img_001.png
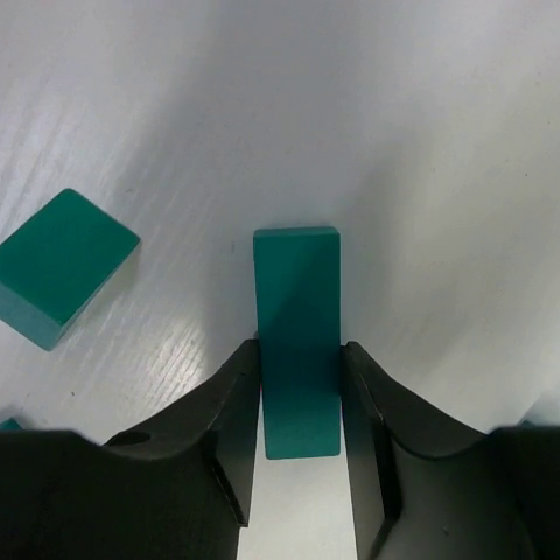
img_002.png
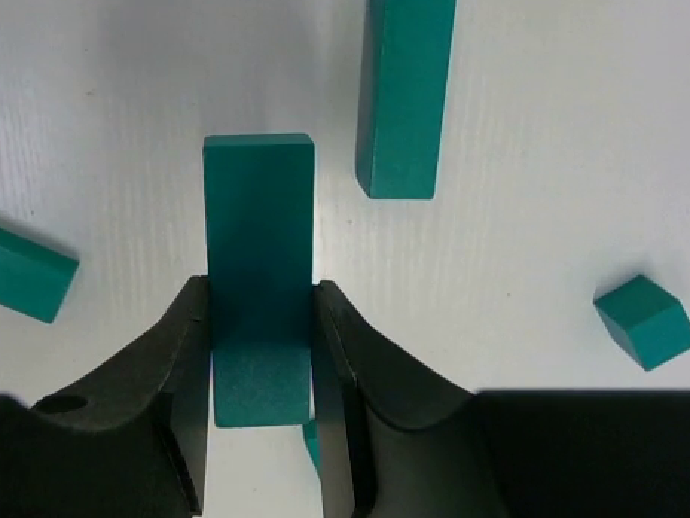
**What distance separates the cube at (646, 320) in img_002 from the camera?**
Relative to the camera, the cube at (646, 320) in img_002 sits at a depth of 24.1 cm.

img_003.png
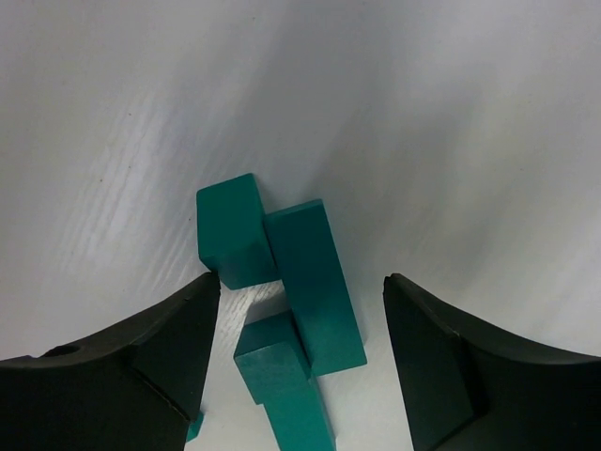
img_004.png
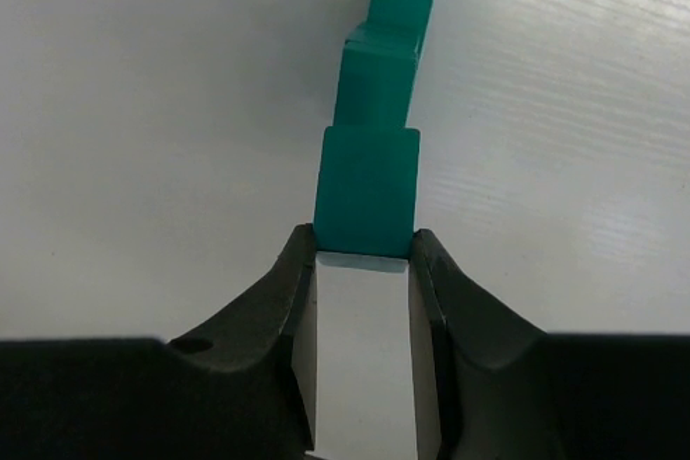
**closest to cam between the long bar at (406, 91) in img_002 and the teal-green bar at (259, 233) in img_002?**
When the long bar at (406, 91) in img_002 and the teal-green bar at (259, 233) in img_002 are compared by distance to the camera, the closer is the teal-green bar.

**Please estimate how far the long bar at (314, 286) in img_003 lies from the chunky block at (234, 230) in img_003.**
The segment joining the long bar at (314, 286) in img_003 and the chunky block at (234, 230) in img_003 has a length of 4.0 cm.

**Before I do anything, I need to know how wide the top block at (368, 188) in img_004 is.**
The breadth of the top block at (368, 188) in img_004 is about 2.5 cm.

